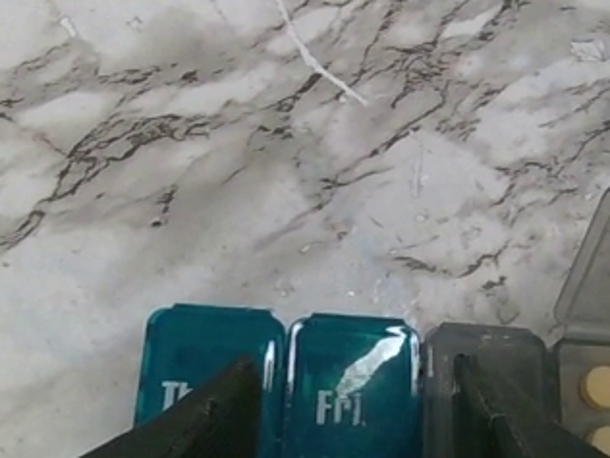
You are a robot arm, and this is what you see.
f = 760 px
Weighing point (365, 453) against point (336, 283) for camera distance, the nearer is point (365, 453).
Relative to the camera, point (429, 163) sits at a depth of 0.203 m.
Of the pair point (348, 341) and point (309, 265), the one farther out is point (309, 265).
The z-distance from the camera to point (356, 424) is 0.151 m.
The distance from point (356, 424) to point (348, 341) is 0.017 m.
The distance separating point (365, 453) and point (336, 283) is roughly 0.050 m.
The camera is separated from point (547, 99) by 0.214 m.
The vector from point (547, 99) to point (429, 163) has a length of 0.043 m.
